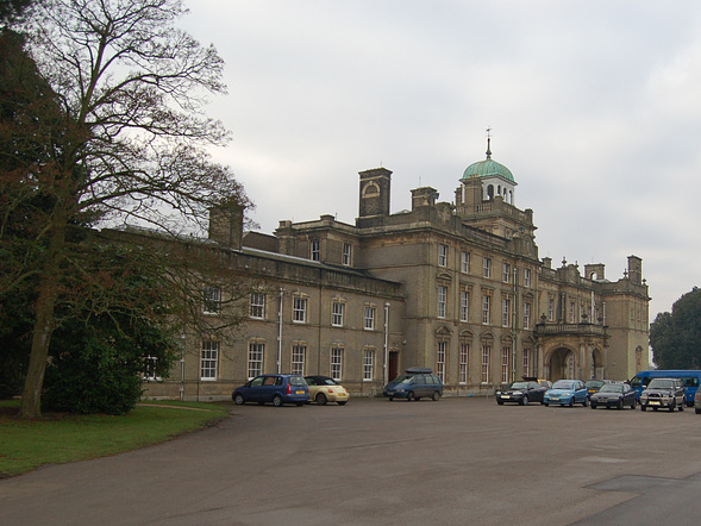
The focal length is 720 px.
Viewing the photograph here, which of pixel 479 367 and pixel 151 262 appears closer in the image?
pixel 151 262

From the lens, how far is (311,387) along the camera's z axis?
122 feet

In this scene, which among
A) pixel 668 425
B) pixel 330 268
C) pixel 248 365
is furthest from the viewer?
pixel 330 268

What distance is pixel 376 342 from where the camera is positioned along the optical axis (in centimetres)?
4978

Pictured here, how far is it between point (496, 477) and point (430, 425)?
11.8m

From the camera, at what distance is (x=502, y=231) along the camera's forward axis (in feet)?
237

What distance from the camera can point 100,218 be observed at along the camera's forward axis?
74.4 feet

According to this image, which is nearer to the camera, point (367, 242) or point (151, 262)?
point (151, 262)

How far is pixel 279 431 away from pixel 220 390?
17.2m

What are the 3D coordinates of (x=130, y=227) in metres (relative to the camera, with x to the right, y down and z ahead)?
(-7.12, -1.13, 23.37)

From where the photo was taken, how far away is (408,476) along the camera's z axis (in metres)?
13.3

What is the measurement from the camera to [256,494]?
37.1ft

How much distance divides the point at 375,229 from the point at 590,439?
3542 centimetres

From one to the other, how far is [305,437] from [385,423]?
6.07m

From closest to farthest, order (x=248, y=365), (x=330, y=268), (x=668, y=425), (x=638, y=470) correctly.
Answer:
(x=638, y=470), (x=668, y=425), (x=248, y=365), (x=330, y=268)

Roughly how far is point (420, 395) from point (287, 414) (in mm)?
17038

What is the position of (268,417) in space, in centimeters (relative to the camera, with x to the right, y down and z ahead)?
(-311, 583, 2734)

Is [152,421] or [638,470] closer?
[638,470]

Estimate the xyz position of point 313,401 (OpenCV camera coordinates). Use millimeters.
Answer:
(-1899, 7139, 37217)

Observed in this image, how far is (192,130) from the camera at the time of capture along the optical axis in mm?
22809

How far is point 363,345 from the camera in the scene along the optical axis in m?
48.4

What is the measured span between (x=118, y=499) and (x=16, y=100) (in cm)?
1521

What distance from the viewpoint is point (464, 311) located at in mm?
57070
